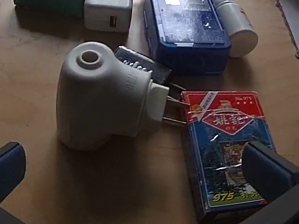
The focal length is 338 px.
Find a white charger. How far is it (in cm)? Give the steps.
Position in the image: (108, 6)
Edge pixels: (83, 3), (131, 10)
Apparent span = √((131 − 83)² + (10 − 3)²) = 49 px
Real span ≈ 3.9 cm
Depth = focal length × real span ÷ apparent span = 338 × 3.9 ÷ 49 = 26.9 cm
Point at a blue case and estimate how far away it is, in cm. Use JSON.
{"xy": [184, 27], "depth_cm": 25.1}
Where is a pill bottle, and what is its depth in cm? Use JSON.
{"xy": [238, 25], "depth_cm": 26.2}
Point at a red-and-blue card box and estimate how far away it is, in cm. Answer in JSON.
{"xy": [224, 148], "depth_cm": 19.7}
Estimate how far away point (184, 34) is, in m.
0.24
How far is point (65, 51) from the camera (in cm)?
26.4
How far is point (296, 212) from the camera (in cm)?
6.7
